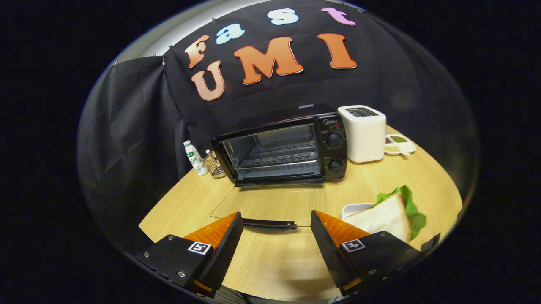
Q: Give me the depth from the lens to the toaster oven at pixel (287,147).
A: Roughly 49.1 centimeters.
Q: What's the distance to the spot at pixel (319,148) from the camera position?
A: Roughly 28.5 centimeters.
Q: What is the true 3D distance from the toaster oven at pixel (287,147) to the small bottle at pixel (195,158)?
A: Roughly 37.6 centimeters.
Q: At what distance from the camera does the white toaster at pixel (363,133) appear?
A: Roughly 30.3 centimeters.
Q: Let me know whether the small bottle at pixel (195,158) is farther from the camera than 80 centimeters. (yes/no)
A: No.
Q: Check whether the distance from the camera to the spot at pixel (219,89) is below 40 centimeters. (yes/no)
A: No.
